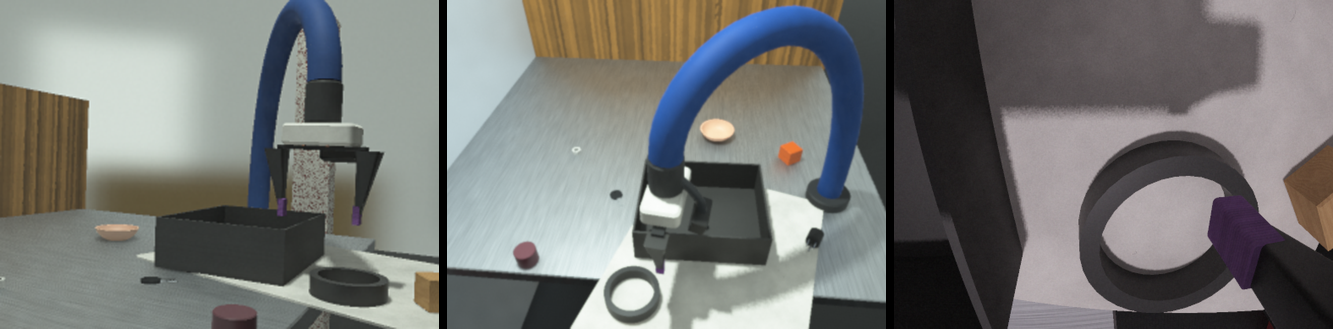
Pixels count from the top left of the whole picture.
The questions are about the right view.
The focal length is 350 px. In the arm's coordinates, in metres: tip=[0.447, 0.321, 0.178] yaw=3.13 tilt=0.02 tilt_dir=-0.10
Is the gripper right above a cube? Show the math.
Cube: pixel (1329, 195)
Spot straight below the gripper: (1050, 139)
Error right in the picture ≈ 0.144 m
Error up in the picture ≈ -0.022 m
Picture right, in the arm's axes = (cos(yaw), sin(yaw)) = (cos(3.13), sin(3.13)) = (-1.000, 0.012)
Picture up, in the arm's axes = (-sin(yaw), cos(yaw)) = (-0.012, -1.000)
Move = error right * picture right + error up * picture up = 0.144 * (-1.000, 0.012) + (-0.022) * (-0.012, -1.000) = (-0.144, 0.024) m
Goal = tip + move = (0.447, 0.321) + (-0.144, 0.024) = (0.303, 0.345) m
Length of the move = sqrt((-0.144)^2 + 0.024^2) = 0.146 m
Lined up (within 0.02 m)? 0.146 >= 0.02, so no
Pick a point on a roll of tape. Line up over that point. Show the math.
Roll of tape: pixel (1122, 185)
Spot straight below the gripper: (1050, 139)
Error right in the picture ≈ 0.034 m
Error up in the picture ≈ -0.015 m
Picture right, in the arm's axes = (cos(yaw), sin(yaw)) = (cos(3.13), sin(3.13)) = (-1.000, 0.012)
Picture up, in the arm's axes = (-sin(yaw), cos(yaw)) = (-0.012, -1.000)
Move = error right * picture right + error up * picture up = 0.034 * (-1.000, 0.012) + (-0.015) * (-0.012, -1.000) = (-0.034, 0.015) m
Goal = tip + move = (0.447, 0.321) + (-0.034, 0.015) = (0.413, 0.336) m
Length of the move = sqrt((-0.034)^2 + 0.015^2) = 0.037 m
Lined up already (within 0.02 m)? 0.037 >= 0.02, so no
